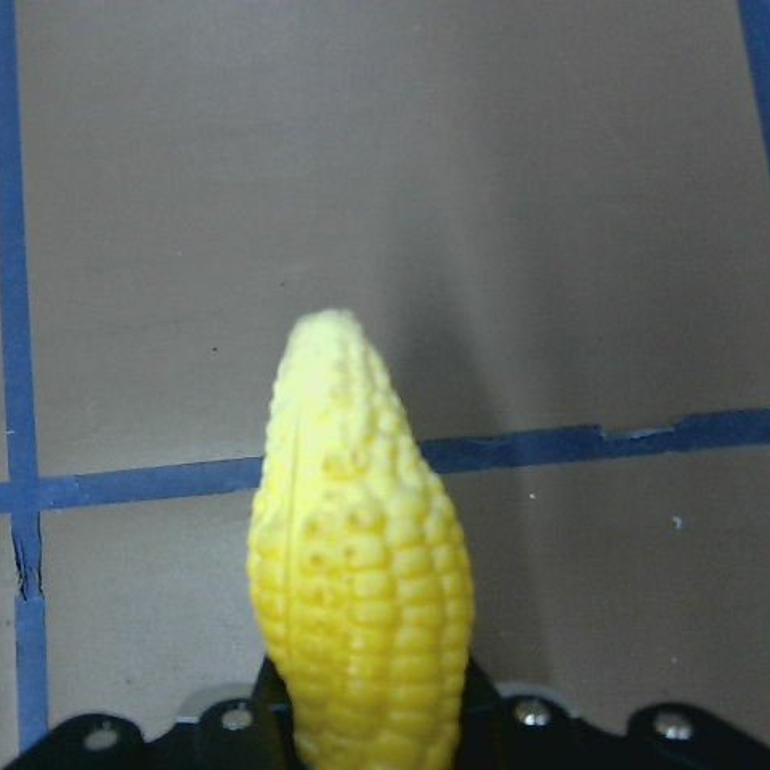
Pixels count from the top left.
How far are you from the corn? Measure from the fingertips. Give it in m. -> Around 0.042 m, I'd say.
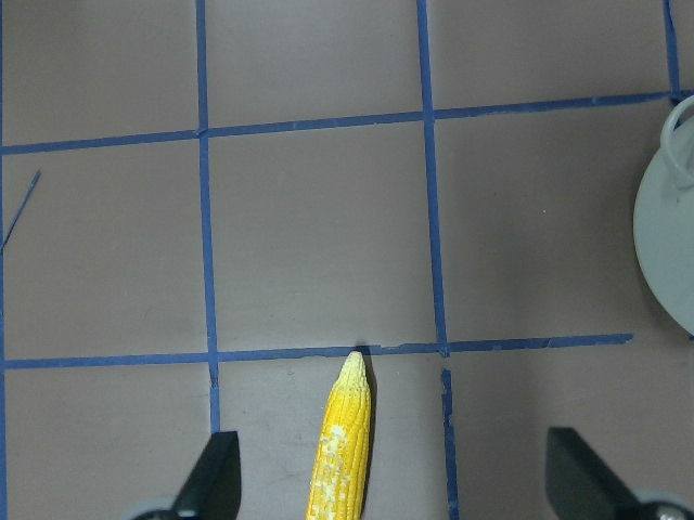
How far are you from the corn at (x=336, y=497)? Measure from the fingertips. Give it in m. -> Around 0.349 m, I'd say.
